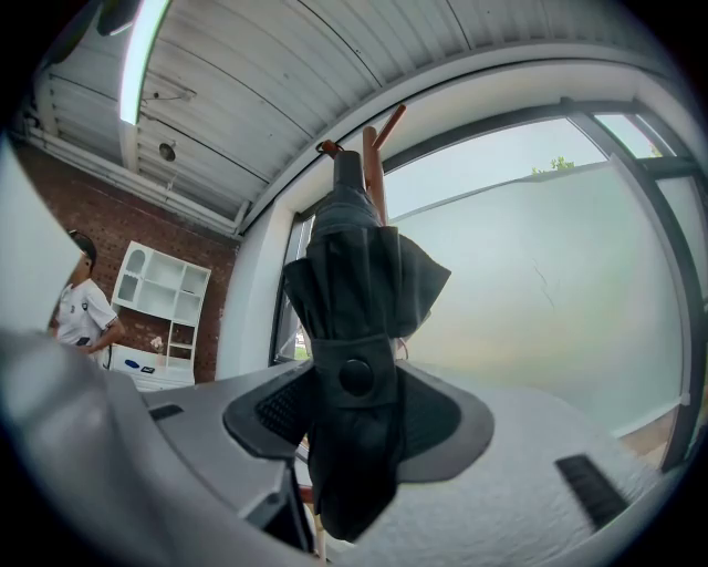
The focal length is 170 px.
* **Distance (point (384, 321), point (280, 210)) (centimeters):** 190
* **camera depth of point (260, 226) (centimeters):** 170
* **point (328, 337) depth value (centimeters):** 9
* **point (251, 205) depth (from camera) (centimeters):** 197
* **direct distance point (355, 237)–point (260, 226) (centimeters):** 202
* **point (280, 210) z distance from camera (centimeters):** 162
